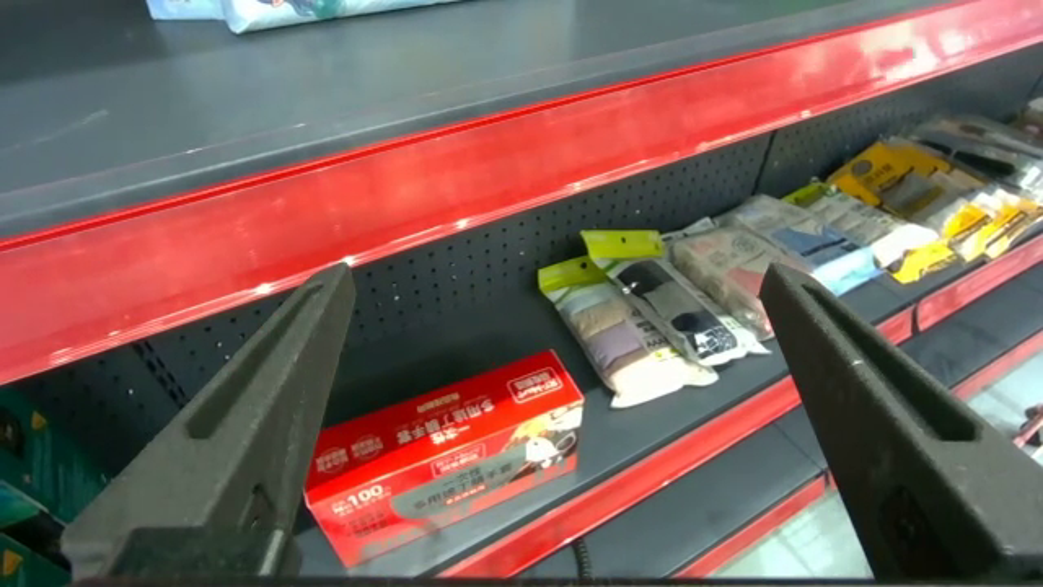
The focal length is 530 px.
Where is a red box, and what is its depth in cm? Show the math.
Location: (440, 455)
Edge pixels: (310, 509), (581, 394)
Apparent size = sqrt((581 - 310)^2 + (509 - 394)^2) = 294 px
Real size ≈ 24.2 cm
Distance = focal length * real size / apparent size = 530 * 24.2 / 294 = 43.6 cm
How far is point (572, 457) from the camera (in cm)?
54.3
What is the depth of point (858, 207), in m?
0.827
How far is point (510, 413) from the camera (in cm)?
46.8
